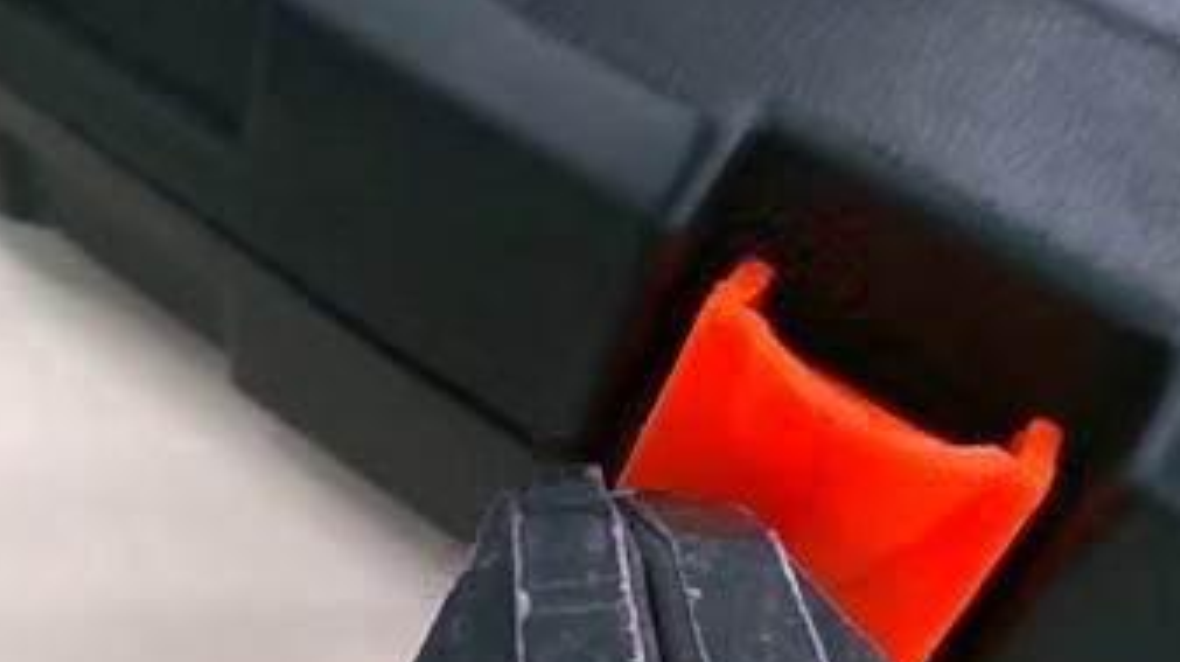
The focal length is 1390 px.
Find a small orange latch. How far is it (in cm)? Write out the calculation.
Position in the image: (901, 520)
Opposite edges: (685, 351), (998, 563)
Size in pixels = √((998 - 685)² + (563 - 351)²) = 378 px
Physical size ≈ 2.6 cm
Distance = focal length × physical size / size in pixels = 1390 × 2.6 / 378 = 9.6 cm
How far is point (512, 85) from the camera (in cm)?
10.6
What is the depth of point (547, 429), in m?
0.123
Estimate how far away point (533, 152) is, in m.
0.107
